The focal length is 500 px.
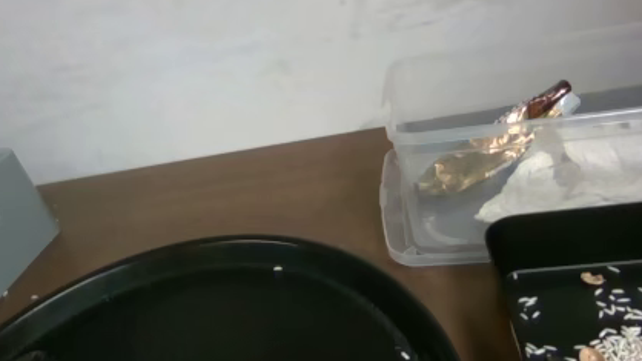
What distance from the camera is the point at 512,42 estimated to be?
0.568m

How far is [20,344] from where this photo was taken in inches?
14.49

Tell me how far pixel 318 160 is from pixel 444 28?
20.1 cm

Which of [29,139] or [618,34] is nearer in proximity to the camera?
[618,34]

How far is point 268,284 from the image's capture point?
0.381 metres

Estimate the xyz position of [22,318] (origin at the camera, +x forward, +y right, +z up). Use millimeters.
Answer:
(374, -234, -108)

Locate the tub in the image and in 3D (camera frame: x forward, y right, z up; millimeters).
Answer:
(420, 214), at (364, 71, -25)

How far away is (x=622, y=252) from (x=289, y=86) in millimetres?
389

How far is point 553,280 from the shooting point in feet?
1.104

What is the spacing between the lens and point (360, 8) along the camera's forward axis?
1.826 feet

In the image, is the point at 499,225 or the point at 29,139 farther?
the point at 29,139

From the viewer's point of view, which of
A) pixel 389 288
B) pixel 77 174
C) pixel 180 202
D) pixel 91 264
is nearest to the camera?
pixel 389 288

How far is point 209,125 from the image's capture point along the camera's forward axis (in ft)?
2.053

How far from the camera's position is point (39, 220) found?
1.661ft

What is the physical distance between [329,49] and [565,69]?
0.877 ft

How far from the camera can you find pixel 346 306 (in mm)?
345

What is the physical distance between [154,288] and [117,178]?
0.936 ft

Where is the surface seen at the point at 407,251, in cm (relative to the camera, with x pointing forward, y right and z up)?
(38.1, 6.5, -5.4)
